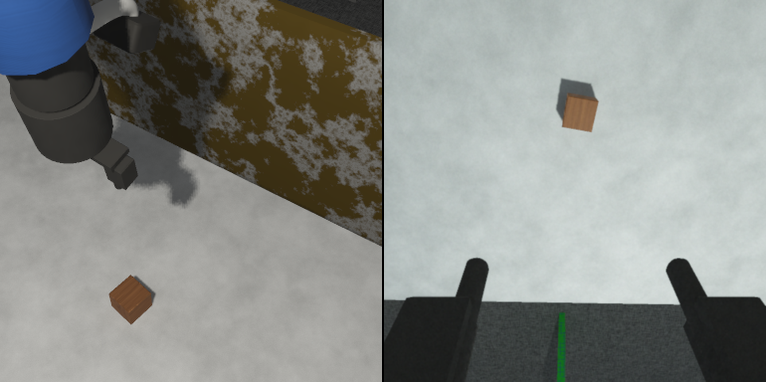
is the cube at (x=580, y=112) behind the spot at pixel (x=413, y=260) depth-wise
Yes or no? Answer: no
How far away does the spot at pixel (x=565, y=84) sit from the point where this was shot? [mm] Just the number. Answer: 323
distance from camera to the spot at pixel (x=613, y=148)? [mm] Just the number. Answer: 360
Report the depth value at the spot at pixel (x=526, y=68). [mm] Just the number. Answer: 314
